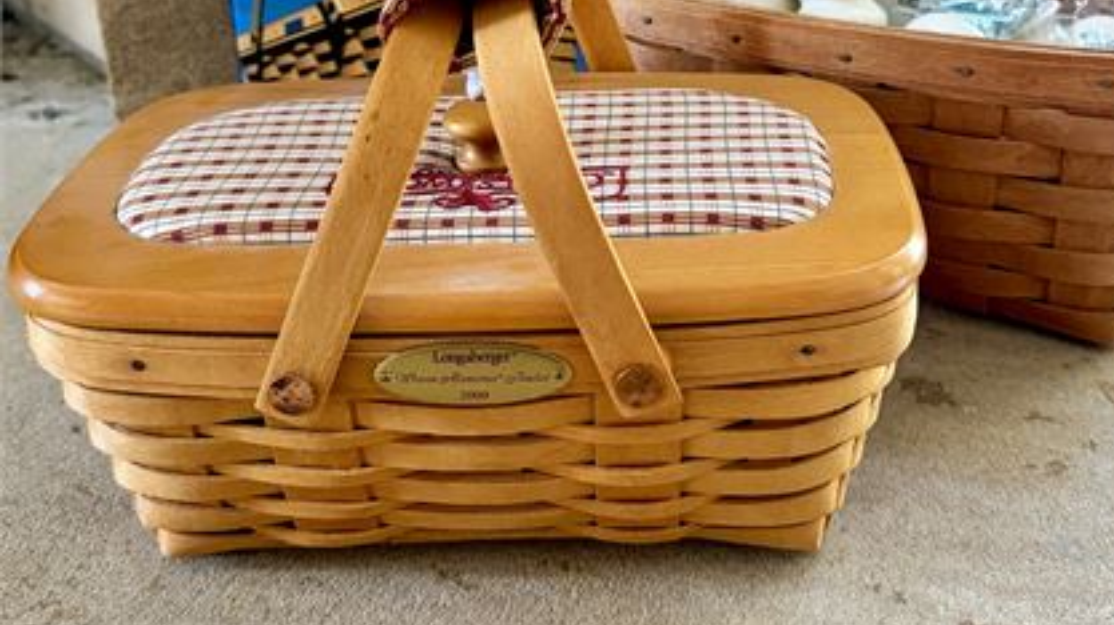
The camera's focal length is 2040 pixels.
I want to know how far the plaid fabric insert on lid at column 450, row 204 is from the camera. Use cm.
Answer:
Depth: 61.0 centimetres.
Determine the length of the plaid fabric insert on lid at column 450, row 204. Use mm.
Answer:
214 millimetres or so.
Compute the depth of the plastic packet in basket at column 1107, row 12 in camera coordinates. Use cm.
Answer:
Around 73.9 centimetres.
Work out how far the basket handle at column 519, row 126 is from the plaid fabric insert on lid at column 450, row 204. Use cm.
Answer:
approx 7.0 centimetres
